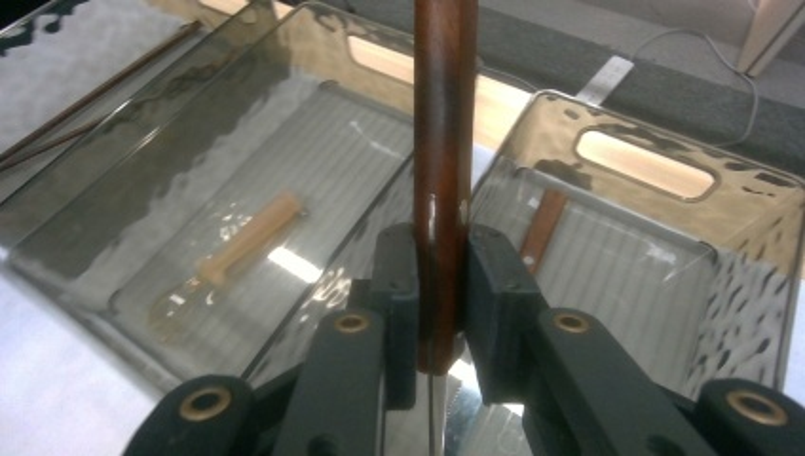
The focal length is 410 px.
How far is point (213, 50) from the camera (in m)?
0.31
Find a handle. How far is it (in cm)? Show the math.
Position in the image: (283, 208)
Edges: (205, 278), (292, 196)
Span in pixels = sqrt((292 - 205)^2 + (278 - 196)^2) = 120 px
True span: about 7.9 cm
Depth = focal length * true span / span in pixels = 410 * 7.9 / 120 = 27.0 cm
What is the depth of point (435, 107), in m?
0.08
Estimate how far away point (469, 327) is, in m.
0.09
